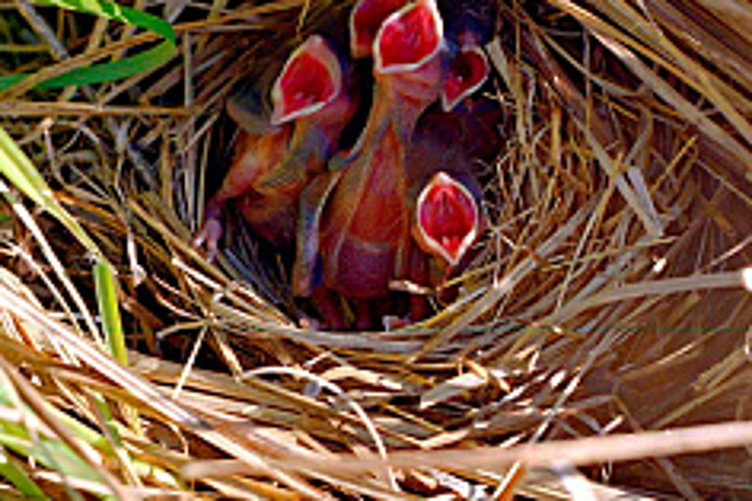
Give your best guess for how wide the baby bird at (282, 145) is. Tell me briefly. I'd say 1.9 cm.
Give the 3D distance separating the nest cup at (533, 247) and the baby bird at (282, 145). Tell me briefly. Around 5.2 cm, point to point.
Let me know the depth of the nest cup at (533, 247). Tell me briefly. Maybe 33.2 cm.
